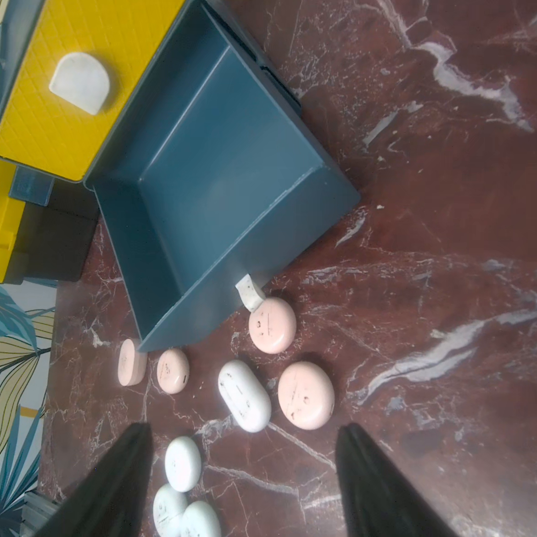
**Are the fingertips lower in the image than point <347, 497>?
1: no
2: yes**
1

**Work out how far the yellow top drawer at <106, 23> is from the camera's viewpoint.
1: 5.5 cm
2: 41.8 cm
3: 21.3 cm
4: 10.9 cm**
3

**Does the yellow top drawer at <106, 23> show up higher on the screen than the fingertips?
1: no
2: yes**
2

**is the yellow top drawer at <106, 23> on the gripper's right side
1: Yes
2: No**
2

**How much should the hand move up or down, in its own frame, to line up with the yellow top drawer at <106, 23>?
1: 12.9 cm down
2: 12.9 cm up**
2

